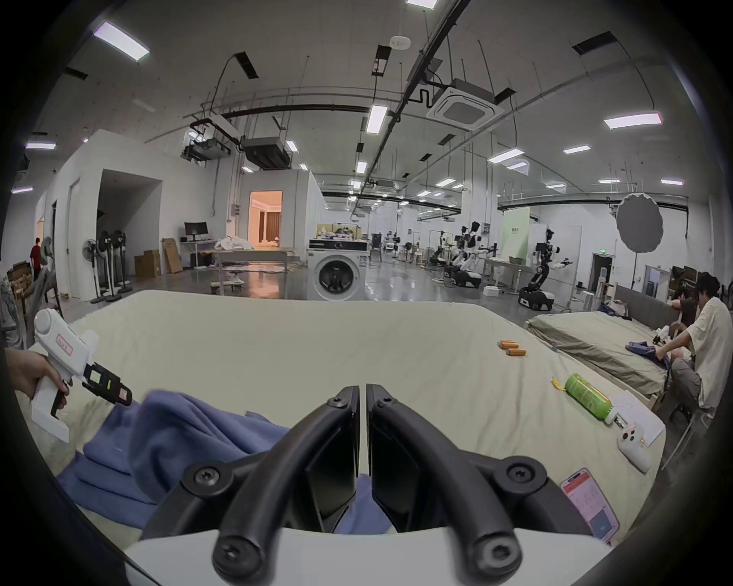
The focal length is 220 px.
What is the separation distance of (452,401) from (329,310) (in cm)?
59.8

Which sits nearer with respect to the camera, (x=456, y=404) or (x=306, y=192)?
(x=456, y=404)

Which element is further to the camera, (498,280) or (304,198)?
(304,198)

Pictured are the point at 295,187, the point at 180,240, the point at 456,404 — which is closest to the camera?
the point at 456,404

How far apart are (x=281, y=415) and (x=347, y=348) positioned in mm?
280

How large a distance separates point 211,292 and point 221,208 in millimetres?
4032

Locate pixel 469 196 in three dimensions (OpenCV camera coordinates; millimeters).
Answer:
(3380, -3202, 6194)

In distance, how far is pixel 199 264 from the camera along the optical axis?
461.3 cm

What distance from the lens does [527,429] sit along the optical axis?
10.89 inches

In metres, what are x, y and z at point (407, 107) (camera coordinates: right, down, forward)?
(1.210, -5.568, 4.819)

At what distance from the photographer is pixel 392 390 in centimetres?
41.0

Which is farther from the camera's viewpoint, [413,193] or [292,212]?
[413,193]

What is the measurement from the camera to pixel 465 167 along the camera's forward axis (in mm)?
6168

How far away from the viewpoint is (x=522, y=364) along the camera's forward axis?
0.51 metres

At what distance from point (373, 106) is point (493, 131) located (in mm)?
5202

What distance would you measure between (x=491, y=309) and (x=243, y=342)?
135.61 inches

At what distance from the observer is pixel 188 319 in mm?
611

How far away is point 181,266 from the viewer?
4.13 meters

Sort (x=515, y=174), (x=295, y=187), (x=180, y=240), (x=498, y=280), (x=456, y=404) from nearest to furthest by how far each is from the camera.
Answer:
(x=456, y=404)
(x=180, y=240)
(x=498, y=280)
(x=295, y=187)
(x=515, y=174)

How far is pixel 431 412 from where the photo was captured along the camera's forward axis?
35.0cm

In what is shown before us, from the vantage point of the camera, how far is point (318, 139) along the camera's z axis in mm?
7389

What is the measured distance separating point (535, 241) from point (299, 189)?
6.72m

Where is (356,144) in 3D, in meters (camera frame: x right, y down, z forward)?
(-0.447, -6.316, 7.777)
